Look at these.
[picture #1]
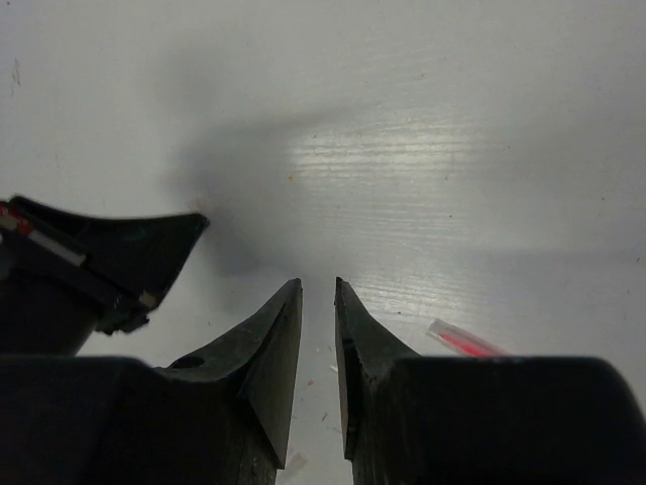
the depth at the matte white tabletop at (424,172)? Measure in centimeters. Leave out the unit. 22.5
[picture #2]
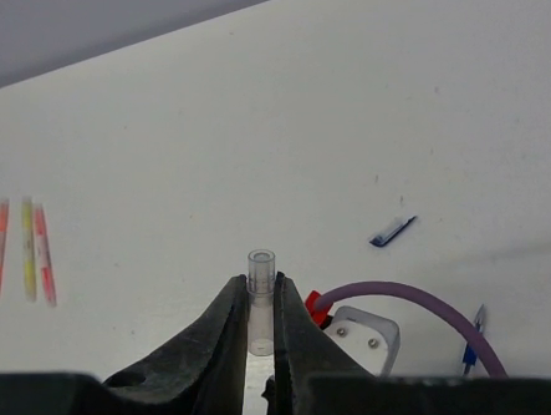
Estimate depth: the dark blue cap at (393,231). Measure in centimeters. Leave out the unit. 47.9
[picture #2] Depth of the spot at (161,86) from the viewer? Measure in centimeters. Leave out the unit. 67.2
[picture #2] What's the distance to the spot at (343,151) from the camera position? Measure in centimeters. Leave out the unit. 53.6
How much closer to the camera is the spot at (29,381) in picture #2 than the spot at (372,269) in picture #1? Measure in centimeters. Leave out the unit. 21.9
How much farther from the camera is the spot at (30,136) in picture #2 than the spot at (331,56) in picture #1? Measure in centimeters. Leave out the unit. 48.3
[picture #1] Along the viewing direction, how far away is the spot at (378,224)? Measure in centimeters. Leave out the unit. 24.5
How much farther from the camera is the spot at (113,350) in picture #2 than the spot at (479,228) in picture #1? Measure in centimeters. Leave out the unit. 31.8
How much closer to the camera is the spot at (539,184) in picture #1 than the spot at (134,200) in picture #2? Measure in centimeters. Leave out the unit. 41.0
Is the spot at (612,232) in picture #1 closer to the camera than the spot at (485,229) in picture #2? yes
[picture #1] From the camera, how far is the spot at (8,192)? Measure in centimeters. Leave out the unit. 47.7
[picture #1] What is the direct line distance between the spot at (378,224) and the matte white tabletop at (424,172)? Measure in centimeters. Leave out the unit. 4.2
